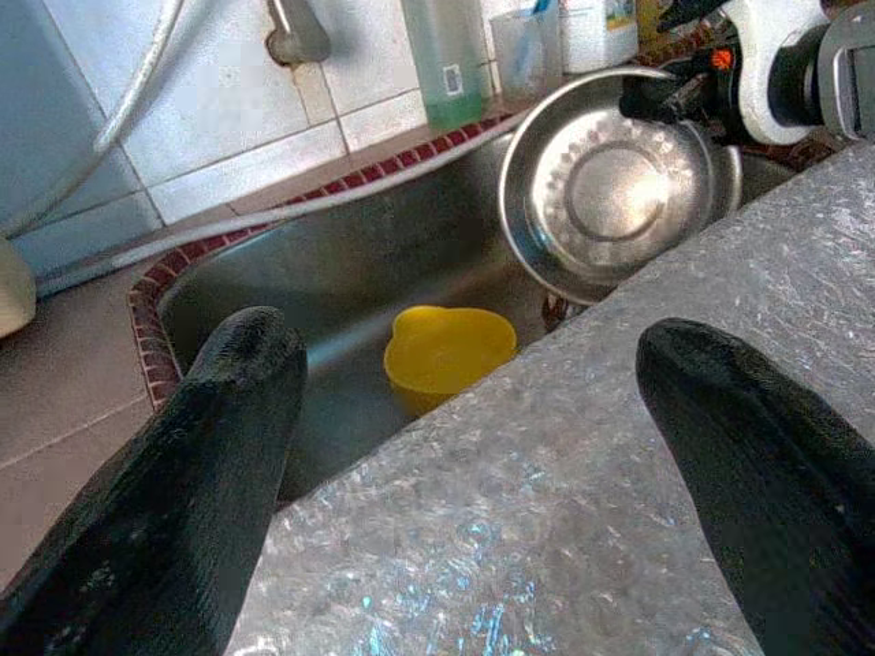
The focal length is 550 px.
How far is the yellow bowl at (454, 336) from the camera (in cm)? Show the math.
Physical span: about 9.9 cm
Edges: (389, 378), (492, 313)
Span in the image = sqrt((492 - 389)^2 + (378 - 313)^2) = 122 px
Distance from the camera = focal length * physical span / span in the image = 550 * 9.9 / 122 = 44.6 cm
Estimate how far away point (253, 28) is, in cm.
47.1
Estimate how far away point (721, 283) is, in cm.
20.6
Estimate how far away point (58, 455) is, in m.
0.255
